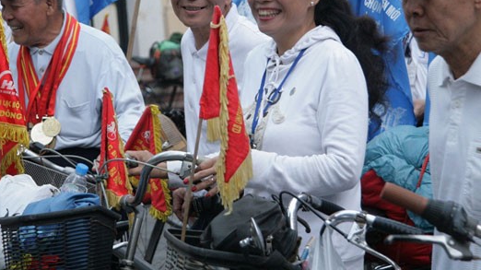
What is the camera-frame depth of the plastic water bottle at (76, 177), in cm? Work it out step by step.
Edge pixels: (79, 163), (79, 192)
Physical span parallel to the image plane ≈ 11.4 cm
Span in the image = 192 - 163 = 29 px
Focal length ≈ 1030 px
Depth = focal length × physical span / span in the image = 1030 × 11.4 / 29 = 404.9 cm
